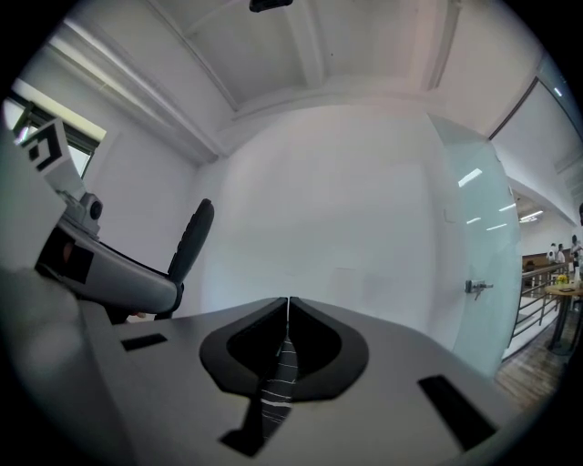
How far back from the lens is point (281,120), in centimeters? Number only. 107.7
What's the depth of point (280,220) in this frame, in centimeters? Number only. 88.8
Please tell me whether point (287,124) or point (298,197) is farther from the camera. point (287,124)
I'd like the distance from the camera to point (414,164). [centimeters] Number only. 69.4
How far does point (332,201) lie from the point of view of this shot, in centimeters? Number only. 81.2
